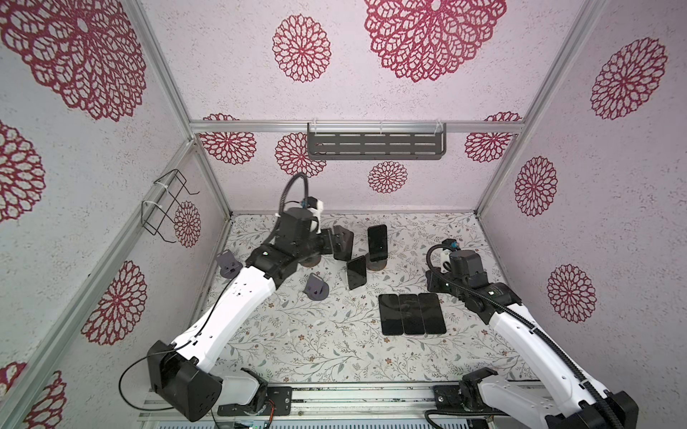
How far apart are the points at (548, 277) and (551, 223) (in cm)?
17.8
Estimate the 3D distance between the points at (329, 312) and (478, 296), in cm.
52.3
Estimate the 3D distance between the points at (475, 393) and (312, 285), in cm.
55.1
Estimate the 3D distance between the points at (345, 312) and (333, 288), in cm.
10.4
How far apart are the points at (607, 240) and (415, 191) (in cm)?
66.5
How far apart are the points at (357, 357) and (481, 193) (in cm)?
90.4
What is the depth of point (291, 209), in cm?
57.1
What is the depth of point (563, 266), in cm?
82.7
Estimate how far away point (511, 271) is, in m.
1.093
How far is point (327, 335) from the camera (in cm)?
87.8
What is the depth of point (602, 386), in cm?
40.9
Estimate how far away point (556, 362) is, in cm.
44.0
